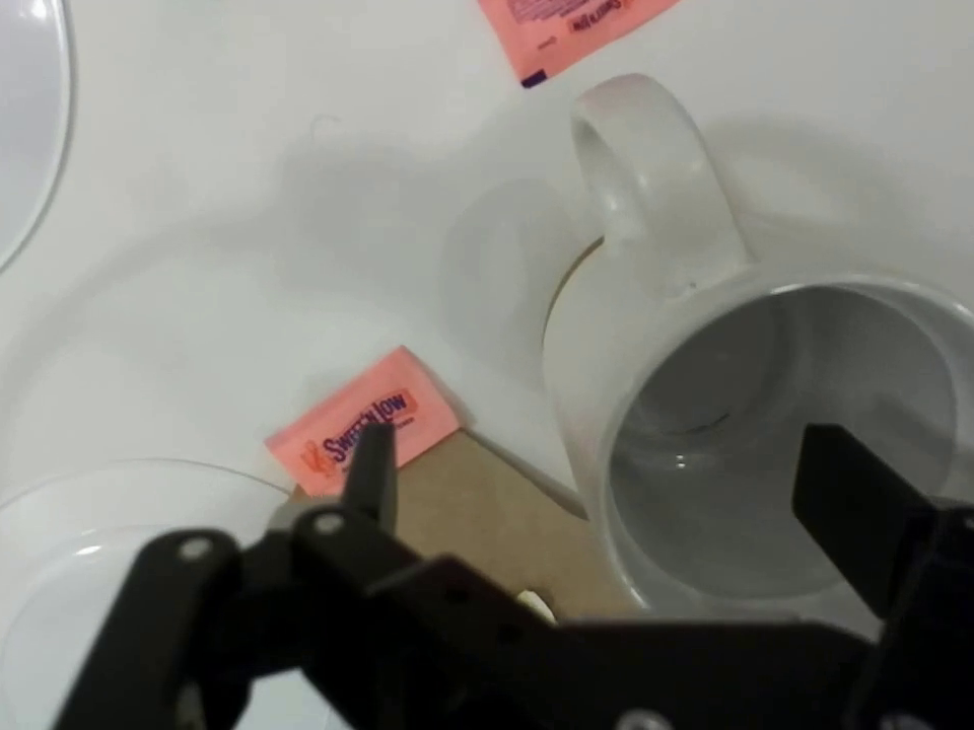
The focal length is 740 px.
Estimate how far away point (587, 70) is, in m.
0.227
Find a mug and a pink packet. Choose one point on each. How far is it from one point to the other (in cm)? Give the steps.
Mug: at (725, 338), depth ≈ 24.1 cm
Pink packet: at (388, 396), depth ≈ 25.9 cm
Difference in the image plane ≈ 11.3 cm
Depth difference = 25.9 - 24.1 = 1.8 cm
Distance = sqrt(difference in the image plane^2 + depth difference^2) = sqrt(11.3^2 + 1.8^2) = 11.4 cm
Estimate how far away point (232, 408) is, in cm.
26.0
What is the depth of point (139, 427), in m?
0.261
